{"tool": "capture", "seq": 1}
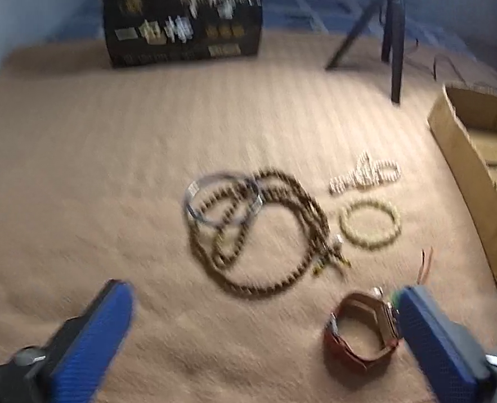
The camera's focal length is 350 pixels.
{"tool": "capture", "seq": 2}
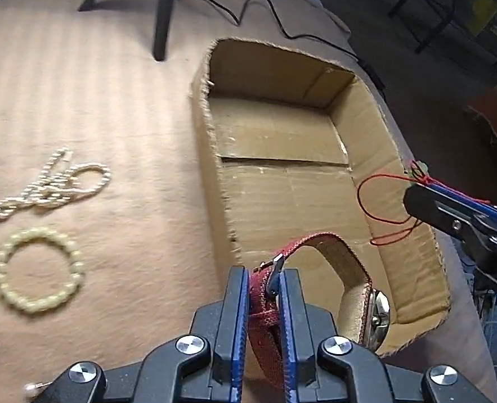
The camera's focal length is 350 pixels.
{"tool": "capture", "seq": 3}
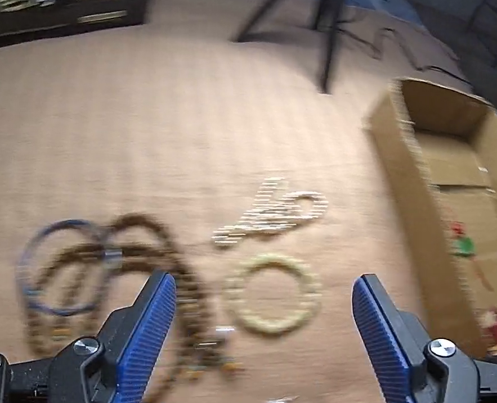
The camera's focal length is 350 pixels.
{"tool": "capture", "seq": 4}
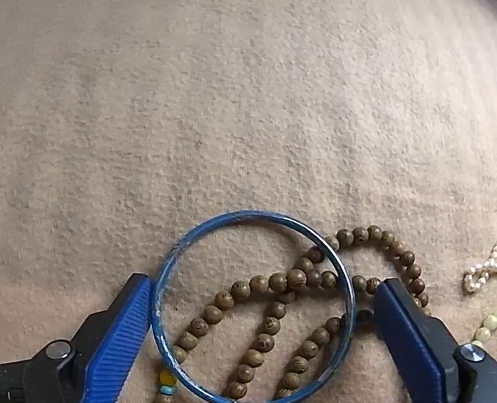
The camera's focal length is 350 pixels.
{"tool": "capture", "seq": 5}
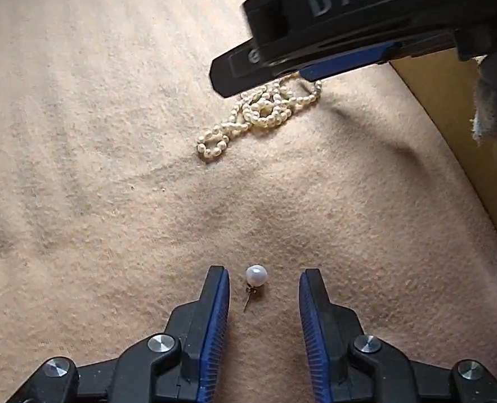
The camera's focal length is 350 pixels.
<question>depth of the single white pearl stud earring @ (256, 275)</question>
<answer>The depth of the single white pearl stud earring @ (256, 275) is 140 mm.</answer>
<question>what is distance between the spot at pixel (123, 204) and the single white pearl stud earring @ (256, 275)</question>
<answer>The direct distance between the spot at pixel (123, 204) and the single white pearl stud earring @ (256, 275) works out to 65 mm.</answer>
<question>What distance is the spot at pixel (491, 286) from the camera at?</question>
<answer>The estimated depth of the spot at pixel (491, 286) from the camera is 166 mm.</answer>
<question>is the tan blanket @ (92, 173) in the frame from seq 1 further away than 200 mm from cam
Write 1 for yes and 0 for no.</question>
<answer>1</answer>
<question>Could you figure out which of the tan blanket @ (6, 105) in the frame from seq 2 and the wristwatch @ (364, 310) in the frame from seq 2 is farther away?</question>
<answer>When the tan blanket @ (6, 105) in the frame from seq 2 and the wristwatch @ (364, 310) in the frame from seq 2 are compared by camera distance, the farther is the tan blanket.</answer>
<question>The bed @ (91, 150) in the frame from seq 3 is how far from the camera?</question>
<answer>The z-distance from the camera to the bed @ (91, 150) in the frame from seq 3 is 260 mm.</answer>
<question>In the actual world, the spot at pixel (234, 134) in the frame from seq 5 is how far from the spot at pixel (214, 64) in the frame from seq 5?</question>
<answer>The actual distance between the spot at pixel (234, 134) in the frame from seq 5 and the spot at pixel (214, 64) in the frame from seq 5 is close to 41 mm.</answer>
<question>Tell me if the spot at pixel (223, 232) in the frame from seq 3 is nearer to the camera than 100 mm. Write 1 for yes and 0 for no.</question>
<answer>0</answer>
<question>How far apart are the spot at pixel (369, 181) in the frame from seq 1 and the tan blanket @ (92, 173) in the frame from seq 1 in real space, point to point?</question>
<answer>The direct distance between the spot at pixel (369, 181) in the frame from seq 1 and the tan blanket @ (92, 173) in the frame from seq 1 works out to 296 mm.</answer>
